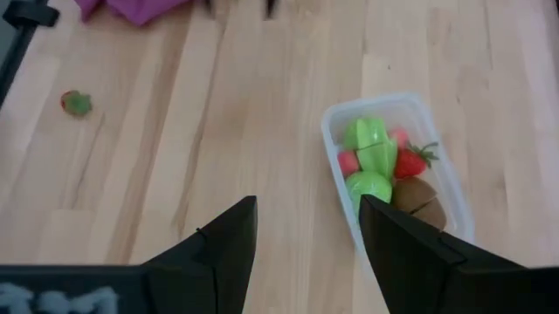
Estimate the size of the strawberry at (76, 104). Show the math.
True size ≈ 3.0 cm
Edges: (76, 90), (76, 117)
Apparent size = 117 - 90 = 27 px
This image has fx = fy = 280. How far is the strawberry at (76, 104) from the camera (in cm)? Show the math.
Distance from the camera = focal length × true size / apparent size = 280 × 3.0 / 27 = 31.1 cm
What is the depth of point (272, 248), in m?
0.304
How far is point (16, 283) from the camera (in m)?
0.035
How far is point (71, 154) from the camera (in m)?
0.312
